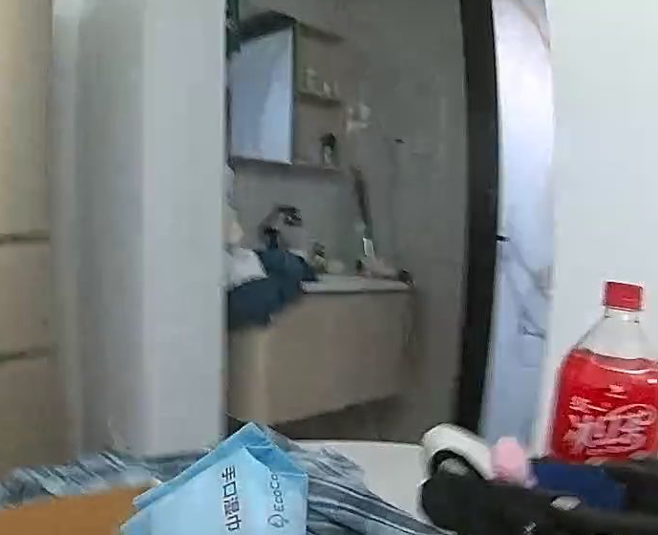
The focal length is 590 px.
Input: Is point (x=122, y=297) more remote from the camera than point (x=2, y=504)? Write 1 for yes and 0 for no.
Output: 1
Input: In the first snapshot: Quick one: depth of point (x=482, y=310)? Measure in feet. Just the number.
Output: 7
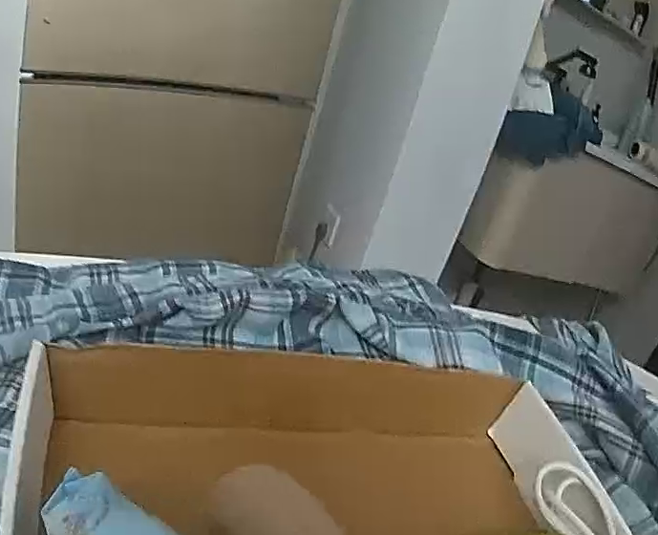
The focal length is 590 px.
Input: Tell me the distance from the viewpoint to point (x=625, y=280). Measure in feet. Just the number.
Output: 6
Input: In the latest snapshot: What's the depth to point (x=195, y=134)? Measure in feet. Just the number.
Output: 3
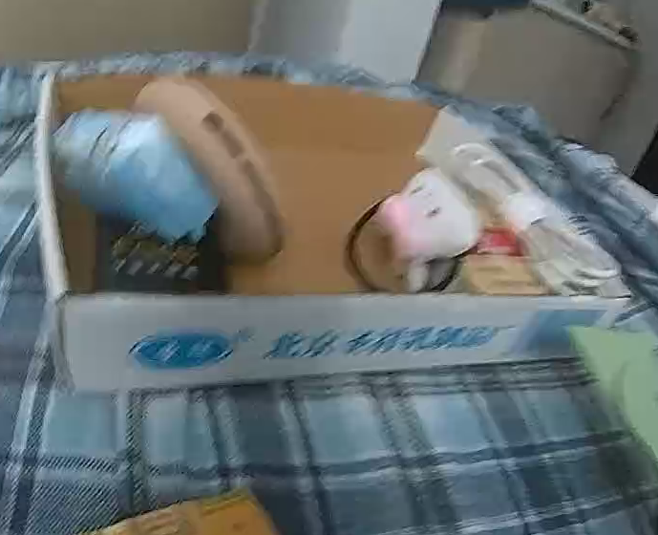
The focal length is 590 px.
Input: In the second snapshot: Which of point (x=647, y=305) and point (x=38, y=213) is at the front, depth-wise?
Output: point (x=38, y=213)
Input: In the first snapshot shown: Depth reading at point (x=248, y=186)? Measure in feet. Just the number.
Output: 7
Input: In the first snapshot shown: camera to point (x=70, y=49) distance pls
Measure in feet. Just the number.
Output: 5
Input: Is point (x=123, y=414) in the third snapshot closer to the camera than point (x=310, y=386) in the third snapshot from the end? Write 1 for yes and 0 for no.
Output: 1
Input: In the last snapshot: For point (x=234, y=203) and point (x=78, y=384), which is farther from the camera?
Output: point (x=234, y=203)
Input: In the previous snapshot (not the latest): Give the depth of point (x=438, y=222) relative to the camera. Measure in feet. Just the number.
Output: 5
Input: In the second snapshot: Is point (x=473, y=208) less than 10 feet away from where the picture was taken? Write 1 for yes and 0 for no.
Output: 1
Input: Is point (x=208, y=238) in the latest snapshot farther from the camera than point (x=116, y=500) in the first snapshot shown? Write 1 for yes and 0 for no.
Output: 0
